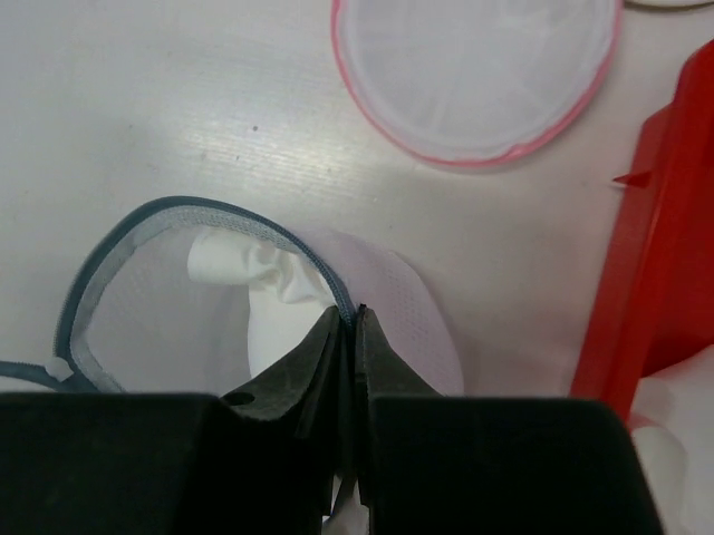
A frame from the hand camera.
Q1. How far away from the viewer does the surface at (55, 359) sit, in centimeters? Answer in JSON.
A1. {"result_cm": 30.7}

Q2. Which is more close to camera, the surface at (686, 454) or the surface at (385, 371)? Answer in JSON.
A2. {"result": "surface at (385, 371)"}

Q3. Okay, the surface at (579, 283) versus the surface at (227, 271): which one's closer to the camera? Answer in JSON.
A3. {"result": "surface at (227, 271)"}

Q4. Report the depth value at the surface at (324, 74). Report lengths in centimeters. Answer in JSON.
A4. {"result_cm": 28.1}

Q5. what is distance between the surface at (55, 359) and the surface at (579, 283)
Report lengths in centimeters. Answer in JSON.
A5. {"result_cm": 35.9}

Q6. camera to the surface at (425, 122) distance pls
Report lengths in centimeters. Answer in JSON.
A6. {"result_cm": 26.6}

